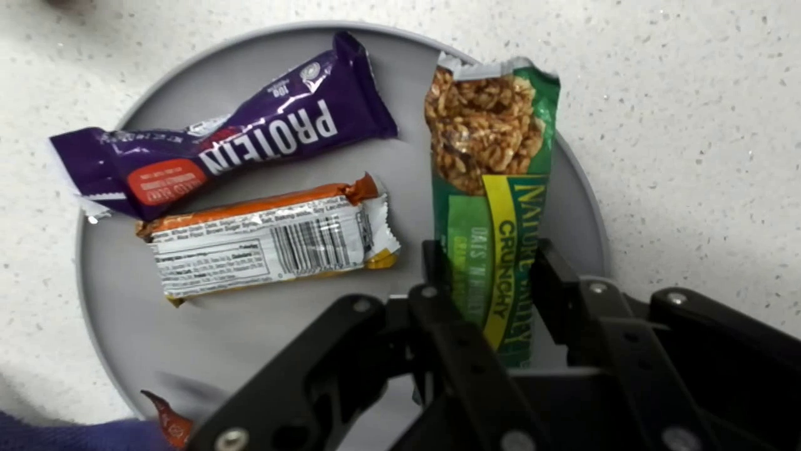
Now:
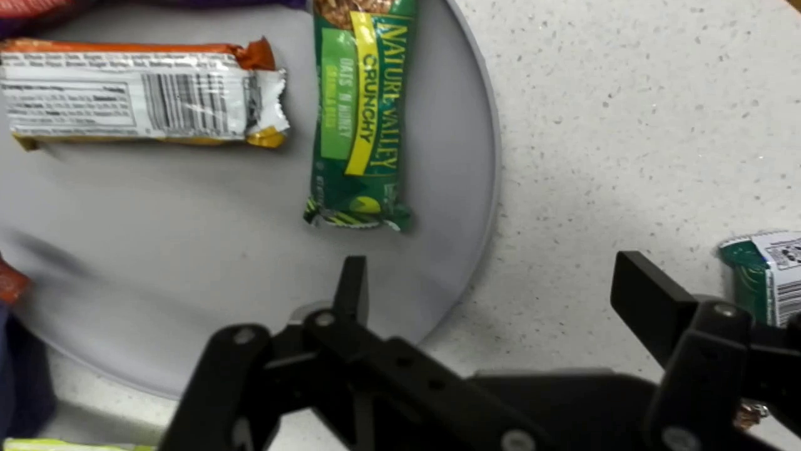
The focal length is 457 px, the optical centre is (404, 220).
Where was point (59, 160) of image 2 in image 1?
[201, 308]
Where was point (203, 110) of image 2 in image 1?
[325, 249]
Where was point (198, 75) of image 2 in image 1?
[317, 220]
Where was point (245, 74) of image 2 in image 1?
[356, 209]
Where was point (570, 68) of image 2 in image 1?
[655, 135]
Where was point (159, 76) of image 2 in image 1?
[285, 228]
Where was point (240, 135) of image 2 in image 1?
[360, 264]
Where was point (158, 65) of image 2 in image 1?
[282, 218]
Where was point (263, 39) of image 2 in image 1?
[366, 174]
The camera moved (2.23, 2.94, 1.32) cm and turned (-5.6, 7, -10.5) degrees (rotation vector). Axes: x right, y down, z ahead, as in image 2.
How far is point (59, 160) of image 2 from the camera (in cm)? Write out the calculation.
Same point in image 1: (201, 308)
Lens distortion: small
Without the rotation = (201, 308) rotated by (5.6, -7, 10.5) degrees = (123, 221)
Shift in x = 123 - 59 = 64 px
Pixels from centre = 123 - 404 = -281 px
Depth = (focal length * move right - pixels from centre * move ahead) / shift = (457 * 2.23 - (-281) * 1.32) / 64 = (1019.11 - (-370.92)) / 64 = 1390.03 / 64 = 21.7 cm
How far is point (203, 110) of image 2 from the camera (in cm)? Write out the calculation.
Same point in image 1: (325, 249)
Lens distortion: small
Without the rotation = (325, 249) rotated by (5.6, -7, 10.5) degrees = (266, 184)
Shift in y = 184 - 110 = 74 px
Pixels from centre = 184 - 220 = -36 px
Depth = (focal length * move down - pixels from centre * move ahead) / shift = (457 * 2.94 - (-36) * 1.32) / 74 = (1343.58 - (-47.52)) / 74 = 1391.1 / 74 = 18.8 cm
